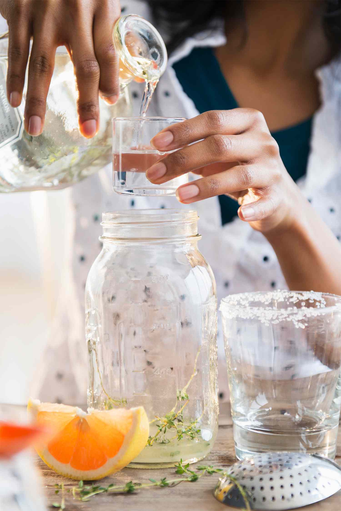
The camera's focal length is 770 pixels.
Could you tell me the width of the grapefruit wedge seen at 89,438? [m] 0.044
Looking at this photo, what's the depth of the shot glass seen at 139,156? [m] 0.540
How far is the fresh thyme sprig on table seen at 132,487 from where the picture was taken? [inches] 18.7
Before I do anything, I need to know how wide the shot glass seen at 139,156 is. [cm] 5.5
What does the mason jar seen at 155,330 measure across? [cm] 8.9
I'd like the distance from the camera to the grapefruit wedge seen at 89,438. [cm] 48.2
